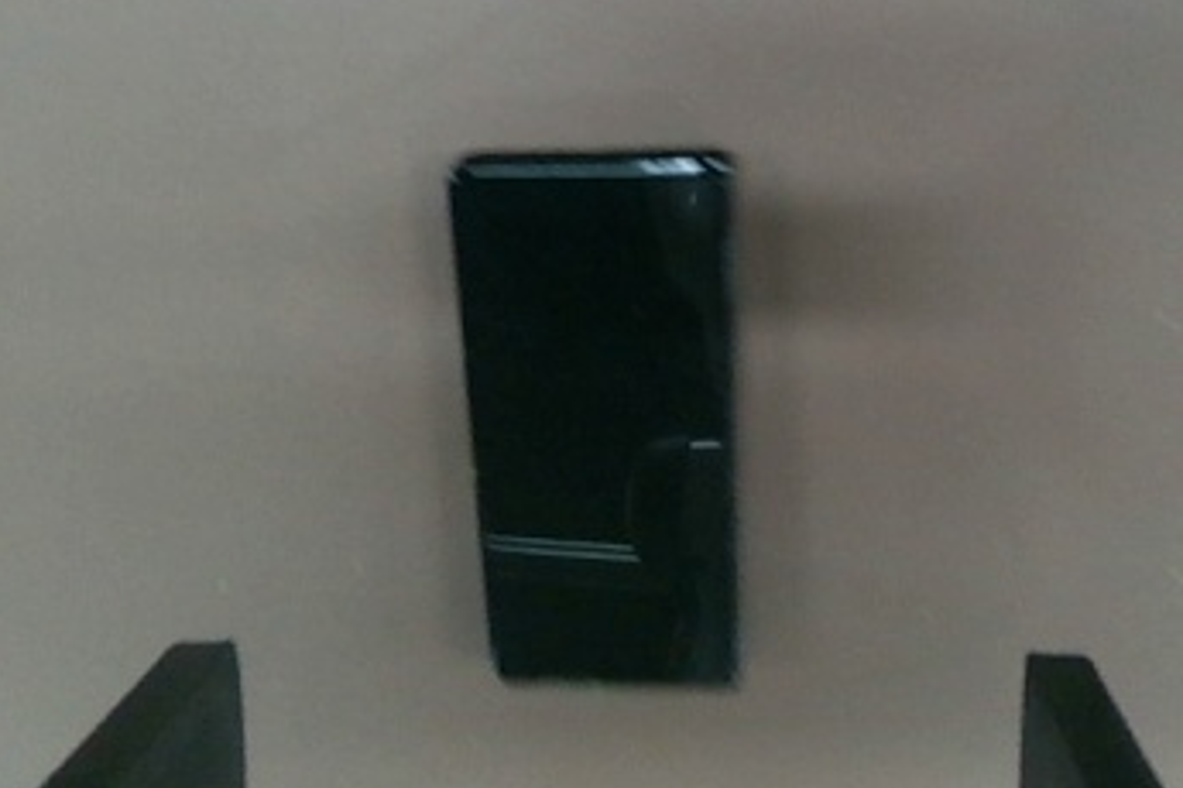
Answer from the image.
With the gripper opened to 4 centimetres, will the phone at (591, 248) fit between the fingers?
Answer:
No.
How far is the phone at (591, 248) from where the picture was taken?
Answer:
33.7 centimetres.
